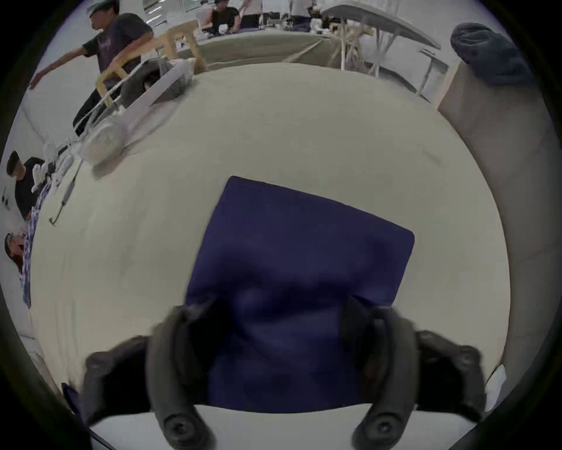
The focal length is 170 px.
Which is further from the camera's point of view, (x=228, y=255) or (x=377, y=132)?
(x=377, y=132)

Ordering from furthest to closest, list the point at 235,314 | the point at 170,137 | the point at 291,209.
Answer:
the point at 170,137
the point at 291,209
the point at 235,314

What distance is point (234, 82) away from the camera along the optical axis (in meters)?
0.253

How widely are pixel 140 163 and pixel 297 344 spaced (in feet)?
0.891

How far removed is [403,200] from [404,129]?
6.63 inches

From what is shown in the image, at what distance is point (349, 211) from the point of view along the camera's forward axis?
10.0 cm

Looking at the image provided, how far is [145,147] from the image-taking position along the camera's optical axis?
0.182 metres

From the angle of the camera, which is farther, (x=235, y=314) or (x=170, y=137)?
(x=170, y=137)

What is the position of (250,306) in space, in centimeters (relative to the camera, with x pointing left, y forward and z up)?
(1.6, 8.0, -4.2)

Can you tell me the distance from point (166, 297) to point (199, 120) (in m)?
0.235

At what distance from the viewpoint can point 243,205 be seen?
0.339 ft

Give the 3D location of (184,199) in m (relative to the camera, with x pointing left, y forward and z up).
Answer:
(0.095, 0.146, 0.026)

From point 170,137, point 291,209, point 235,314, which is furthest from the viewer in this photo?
point 170,137

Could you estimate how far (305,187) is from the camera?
150 mm

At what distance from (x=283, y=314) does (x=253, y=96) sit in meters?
0.300

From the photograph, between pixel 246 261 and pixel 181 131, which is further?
pixel 181 131

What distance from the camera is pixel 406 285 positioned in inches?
4.58

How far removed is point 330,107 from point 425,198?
0.618 feet

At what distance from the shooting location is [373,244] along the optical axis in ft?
0.296

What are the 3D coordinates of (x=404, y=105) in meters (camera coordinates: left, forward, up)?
(-0.290, 0.252, 0.282)

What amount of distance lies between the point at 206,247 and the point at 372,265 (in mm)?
108

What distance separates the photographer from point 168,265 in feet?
0.401

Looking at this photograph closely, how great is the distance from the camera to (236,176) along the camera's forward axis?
0.155 metres
